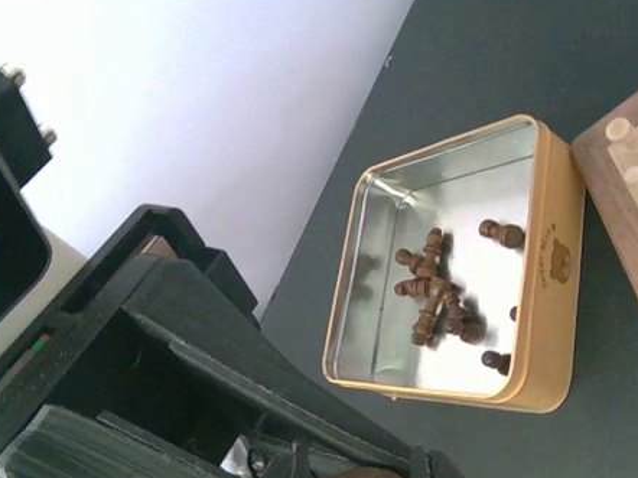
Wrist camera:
Q1. Depth-wise, how much farther is the surface at [277, 77] than the surface at [223, 448] (metres)?
A1. 0.498

Q2. Let me know the depth of the surface at [91, 146]. I need it in metres.
A2. 0.607

Q3. Find the depth of the surface at [397, 70]. I need it in metres.
A3. 0.603

Q4. Tell me which of the surface at [344, 280] and the surface at [342, 49] sits nearer to the lens.
A4. surface at [344, 280]

Q5. I want to know how far the surface at [38, 90] is from the camera. I need it in metres.
A5. 0.571

Q6. Estimate the true distance between the surface at [397, 70] and the surface at [277, 77]. I need it in metres.
A6. 0.143

Q7. What's the distance between the surface at [91, 146] and the surface at [223, 448] (metres)?
A7. 0.512

